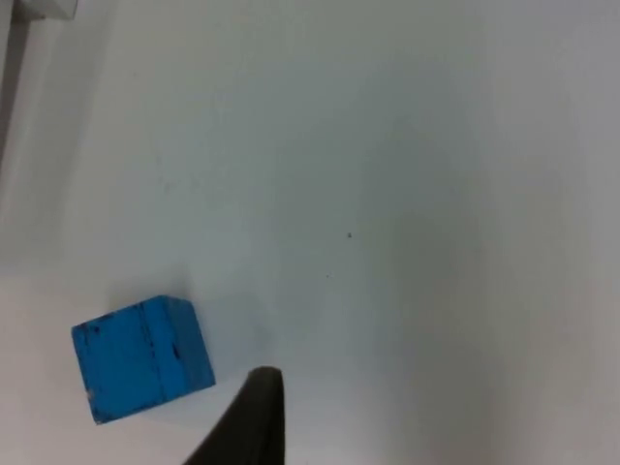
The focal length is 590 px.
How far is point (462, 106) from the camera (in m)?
0.345
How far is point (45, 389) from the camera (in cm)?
33.6
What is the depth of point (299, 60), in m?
0.360
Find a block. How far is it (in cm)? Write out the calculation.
Location: (140, 359)
Opposite edges: (83, 375), (201, 336)
Apparent size = sqrt((201 - 83)^2 + (375 - 336)^2) = 124 px
True size: about 6.4 cm
Depth = focal length * true size / apparent size = 590 * 6.4 / 124 = 30.5 cm
